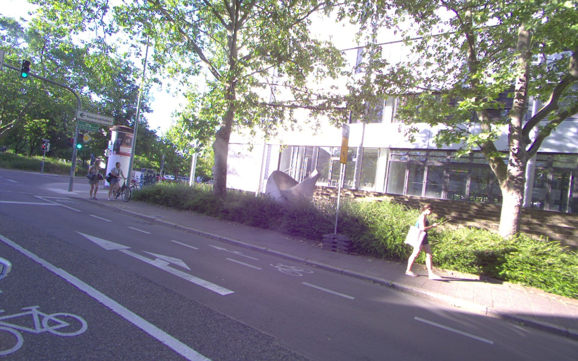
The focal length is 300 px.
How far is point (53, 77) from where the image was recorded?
2943cm

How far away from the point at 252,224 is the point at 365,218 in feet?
13.4

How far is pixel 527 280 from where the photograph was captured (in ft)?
21.3

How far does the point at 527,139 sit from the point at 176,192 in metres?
12.7

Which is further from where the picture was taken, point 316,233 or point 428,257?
point 316,233

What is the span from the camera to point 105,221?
29.9ft

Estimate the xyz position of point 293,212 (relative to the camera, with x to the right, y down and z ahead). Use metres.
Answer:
(0.11, 0.74, 9.71)

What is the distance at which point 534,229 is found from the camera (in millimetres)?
12034

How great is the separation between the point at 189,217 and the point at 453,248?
9008 millimetres

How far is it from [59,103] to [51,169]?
7.02 meters

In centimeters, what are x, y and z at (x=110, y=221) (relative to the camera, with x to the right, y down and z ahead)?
(-556, 99, 918)

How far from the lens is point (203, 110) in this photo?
1486 centimetres

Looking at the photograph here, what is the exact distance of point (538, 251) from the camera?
6780 mm

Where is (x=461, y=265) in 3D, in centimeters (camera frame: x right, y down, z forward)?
(412, 178, 717)

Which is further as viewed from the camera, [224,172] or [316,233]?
[224,172]

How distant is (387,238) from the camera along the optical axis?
806cm

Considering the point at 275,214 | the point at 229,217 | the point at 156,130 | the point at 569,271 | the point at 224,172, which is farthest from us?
the point at 156,130

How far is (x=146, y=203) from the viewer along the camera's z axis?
14155mm

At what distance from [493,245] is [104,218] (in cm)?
1124

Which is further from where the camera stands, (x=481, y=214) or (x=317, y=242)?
(x=481, y=214)

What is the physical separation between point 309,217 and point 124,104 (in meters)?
39.5

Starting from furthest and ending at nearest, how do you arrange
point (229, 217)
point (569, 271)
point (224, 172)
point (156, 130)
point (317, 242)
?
1. point (156, 130)
2. point (224, 172)
3. point (229, 217)
4. point (317, 242)
5. point (569, 271)

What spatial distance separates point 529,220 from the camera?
1268cm
